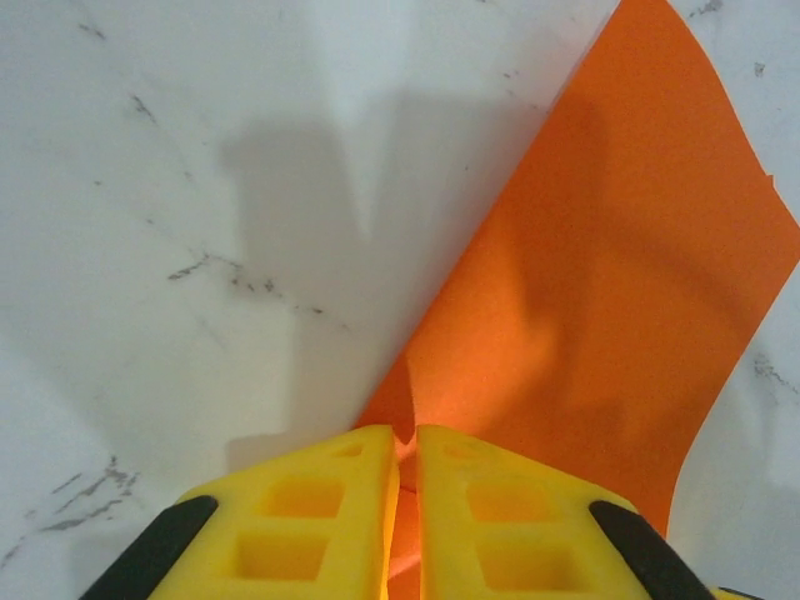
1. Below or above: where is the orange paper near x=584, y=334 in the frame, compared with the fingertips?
above
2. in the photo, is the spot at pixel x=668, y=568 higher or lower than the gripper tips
lower
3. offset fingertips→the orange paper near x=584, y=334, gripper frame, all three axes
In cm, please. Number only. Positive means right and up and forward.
(3.9, 1.4, 2.0)
